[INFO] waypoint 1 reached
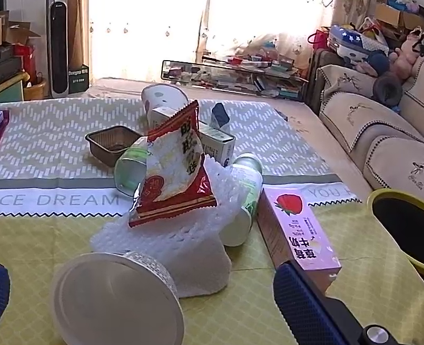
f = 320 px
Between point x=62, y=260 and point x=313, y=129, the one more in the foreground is point x=62, y=260.
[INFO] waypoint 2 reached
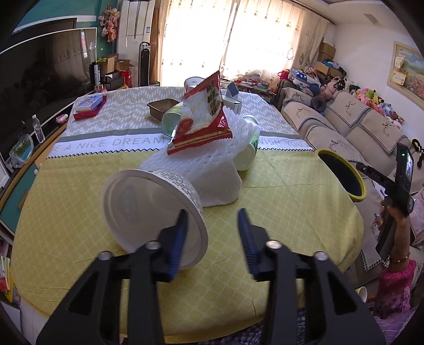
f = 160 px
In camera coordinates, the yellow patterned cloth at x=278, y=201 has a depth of 22 cm.
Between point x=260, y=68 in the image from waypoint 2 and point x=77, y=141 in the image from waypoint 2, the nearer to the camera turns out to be point x=77, y=141 in the image from waypoint 2.
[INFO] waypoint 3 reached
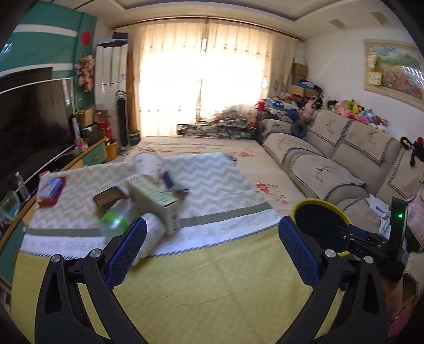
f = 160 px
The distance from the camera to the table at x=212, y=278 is 20 cm.
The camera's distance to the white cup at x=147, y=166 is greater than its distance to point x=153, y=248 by 12 cm.
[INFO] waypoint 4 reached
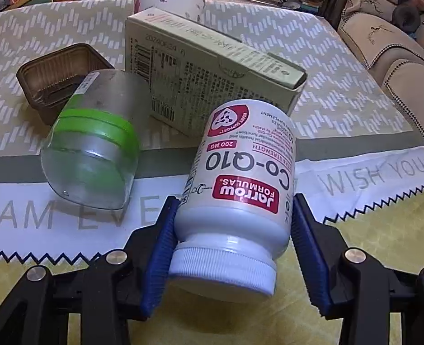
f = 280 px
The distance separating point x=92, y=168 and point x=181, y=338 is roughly 9 cm.
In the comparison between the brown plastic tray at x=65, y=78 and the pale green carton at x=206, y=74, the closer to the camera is the pale green carton.
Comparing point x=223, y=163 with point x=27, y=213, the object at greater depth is point x=27, y=213.
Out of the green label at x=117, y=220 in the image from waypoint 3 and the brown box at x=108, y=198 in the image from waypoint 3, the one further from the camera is the brown box.
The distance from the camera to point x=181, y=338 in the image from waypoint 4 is 12 cm.
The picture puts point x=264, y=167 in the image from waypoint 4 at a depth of 10 cm.
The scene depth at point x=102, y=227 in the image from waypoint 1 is 31 cm.
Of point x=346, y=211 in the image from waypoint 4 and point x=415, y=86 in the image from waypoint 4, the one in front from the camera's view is point x=346, y=211 in the image from waypoint 4.
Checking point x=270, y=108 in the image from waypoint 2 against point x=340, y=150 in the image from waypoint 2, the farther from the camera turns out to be point x=340, y=150 in the image from waypoint 2.
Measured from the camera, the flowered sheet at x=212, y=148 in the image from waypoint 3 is 212 cm away.
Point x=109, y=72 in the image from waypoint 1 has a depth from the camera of 291 cm.
